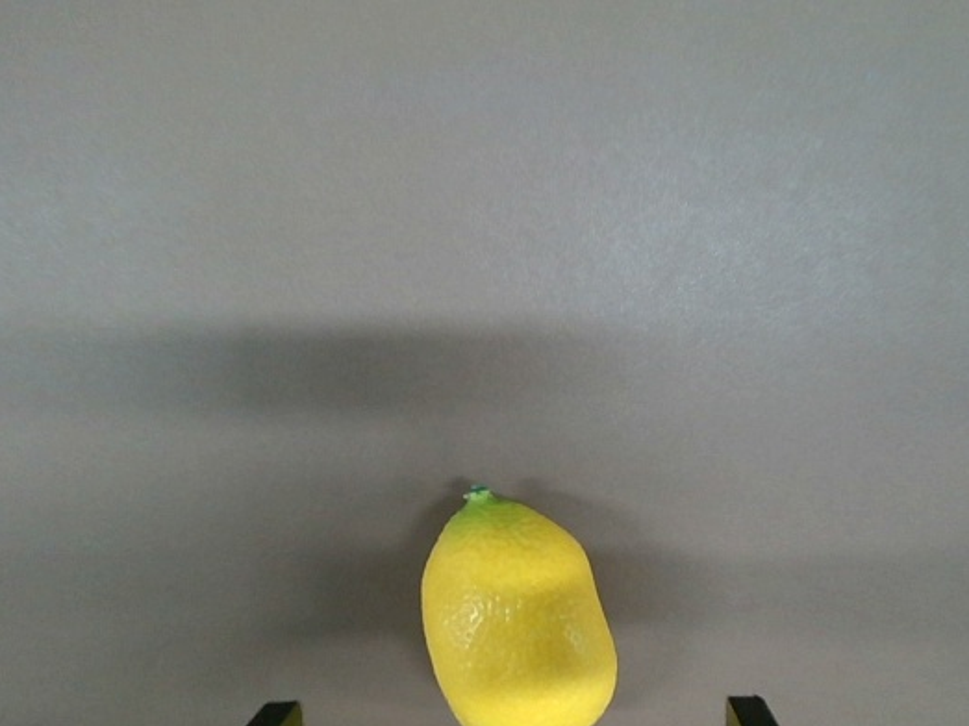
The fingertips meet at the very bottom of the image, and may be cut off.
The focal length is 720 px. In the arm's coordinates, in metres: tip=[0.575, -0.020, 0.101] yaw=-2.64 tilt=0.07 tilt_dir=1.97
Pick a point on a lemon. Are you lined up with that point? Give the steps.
Lemon: pixel (515, 628)
Spot straight below the gripper: (528, 605)
Error right in the image ≈ -0.003 m
Error up in the image ≈ -0.006 m
Image right, in the arm's axes = (cos(yaw), sin(yaw)) = (cos(-2.64), sin(-2.64)) = (-0.877, -0.481)
Image up, in the arm's axes = (-sin(yaw), cos(yaw)) = (0.481, -0.877)
Move = error right × image right + error up × image up = -0.003 × (-0.877, -0.481) + (-0.006) × (0.481, -0.877) = (0.000, 0.007) m
Target = tip + move = (0.575, -0.020) + (0.000, 0.007) = (0.575, -0.013) m
Length of the move = √(0.000² + 0.007²) = 0.007 m
Lined up (within 0.02 m)? 0.007 < 0.02, so yes
